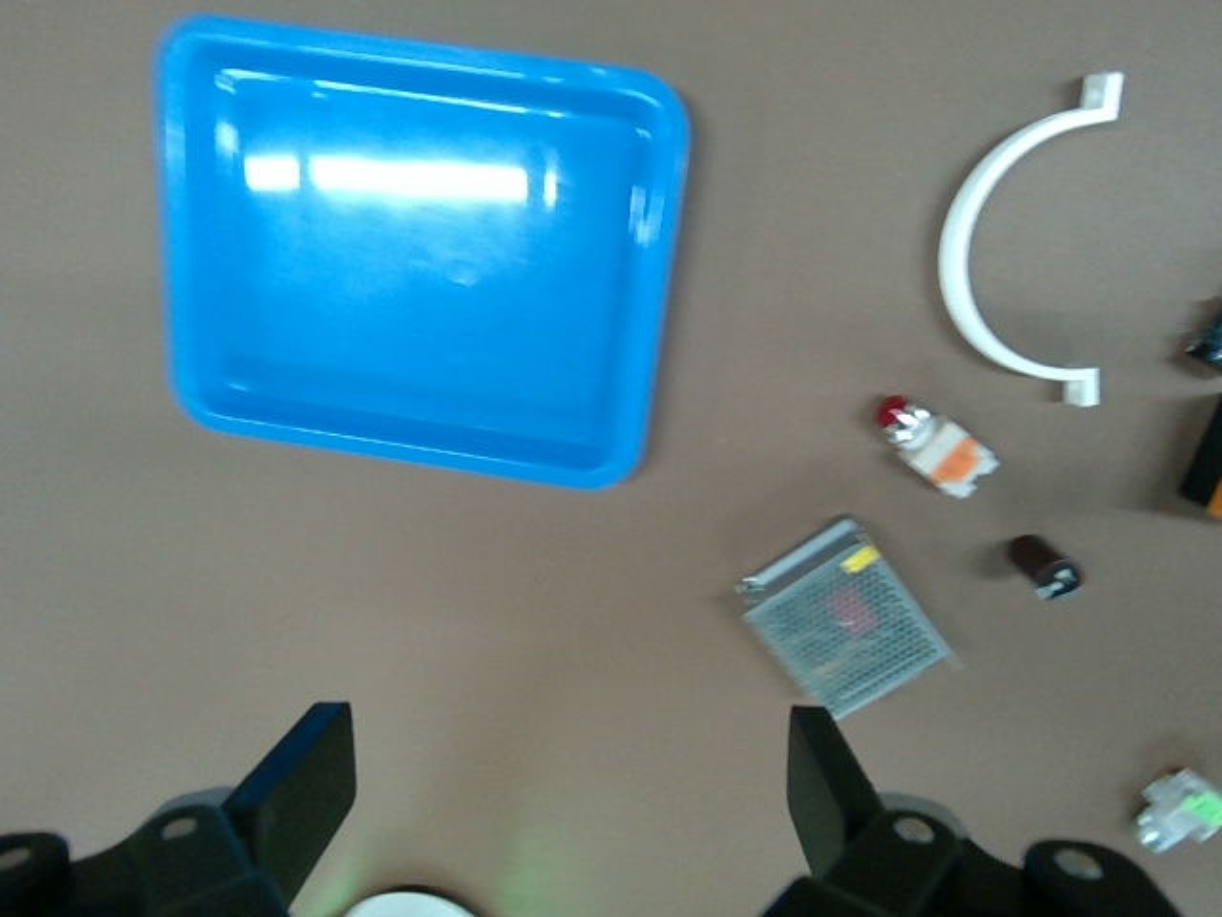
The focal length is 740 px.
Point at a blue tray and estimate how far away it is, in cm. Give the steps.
Location: (422, 234)
Edge pixels: (164, 220), (664, 286)
Span in the image = √((664 - 164)² + (286 - 220)²) = 504 px
Physical span ≈ 33.3 cm
Distance = focal length × physical span / span in the image = 740 × 33.3 / 504 = 48.9 cm
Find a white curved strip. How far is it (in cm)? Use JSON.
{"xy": [1100, 86], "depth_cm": 42.8}
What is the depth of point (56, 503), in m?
0.580
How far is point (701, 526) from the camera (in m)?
0.547
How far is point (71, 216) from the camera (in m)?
0.512
